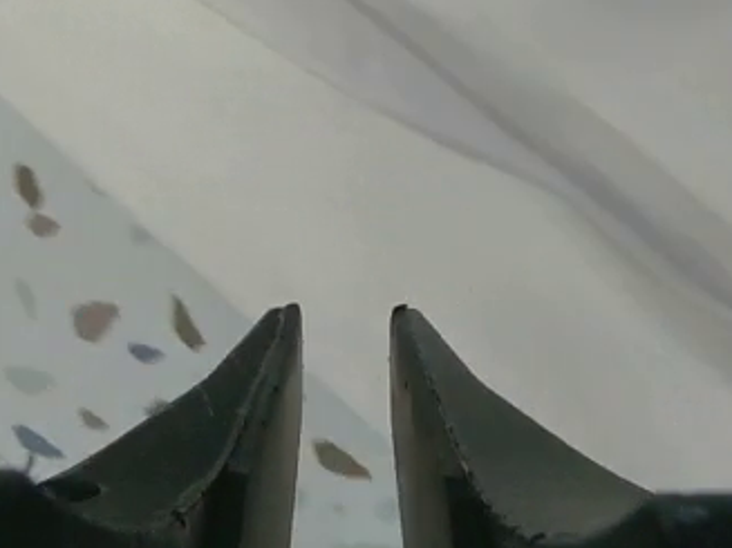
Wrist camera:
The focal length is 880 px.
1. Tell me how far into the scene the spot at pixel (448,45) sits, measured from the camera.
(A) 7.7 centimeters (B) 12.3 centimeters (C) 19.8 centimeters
(C) 19.8 centimeters
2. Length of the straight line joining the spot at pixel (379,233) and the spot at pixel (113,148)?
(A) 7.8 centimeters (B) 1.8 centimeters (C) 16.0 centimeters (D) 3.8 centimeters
(A) 7.8 centimeters
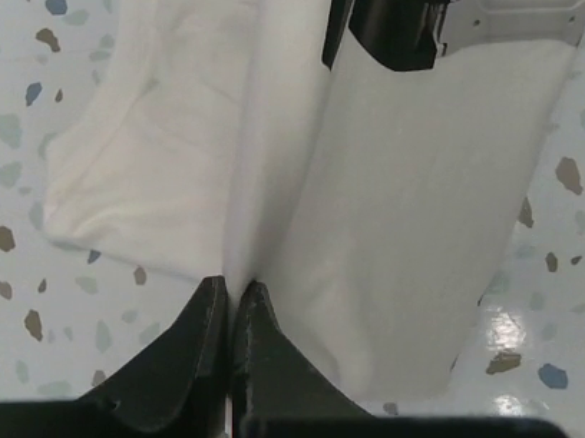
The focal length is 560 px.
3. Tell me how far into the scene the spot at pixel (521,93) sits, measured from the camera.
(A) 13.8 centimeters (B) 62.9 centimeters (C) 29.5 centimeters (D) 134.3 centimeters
(C) 29.5 centimeters
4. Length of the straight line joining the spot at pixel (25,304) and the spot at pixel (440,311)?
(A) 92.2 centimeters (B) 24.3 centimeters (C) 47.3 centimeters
(B) 24.3 centimeters
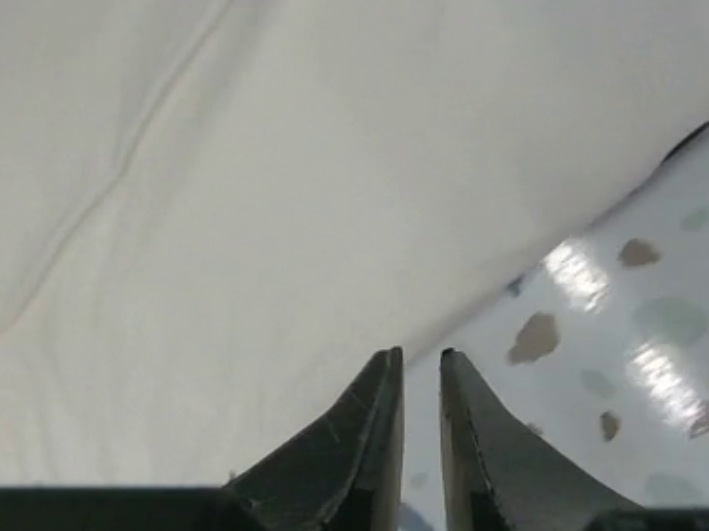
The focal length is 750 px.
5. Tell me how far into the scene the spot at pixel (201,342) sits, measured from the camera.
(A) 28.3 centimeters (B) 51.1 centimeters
(A) 28.3 centimeters
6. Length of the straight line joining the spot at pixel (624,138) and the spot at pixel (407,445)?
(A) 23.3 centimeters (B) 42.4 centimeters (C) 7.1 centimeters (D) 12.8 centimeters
(D) 12.8 centimeters
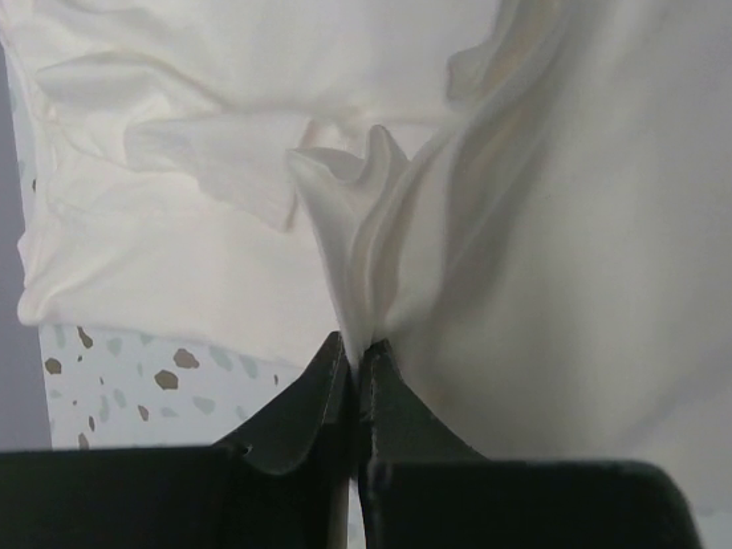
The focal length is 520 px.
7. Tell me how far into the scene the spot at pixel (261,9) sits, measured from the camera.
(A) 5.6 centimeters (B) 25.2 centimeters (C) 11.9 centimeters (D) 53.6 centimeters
(B) 25.2 centimeters
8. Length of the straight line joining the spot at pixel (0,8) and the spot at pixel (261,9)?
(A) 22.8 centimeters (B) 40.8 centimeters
(A) 22.8 centimeters
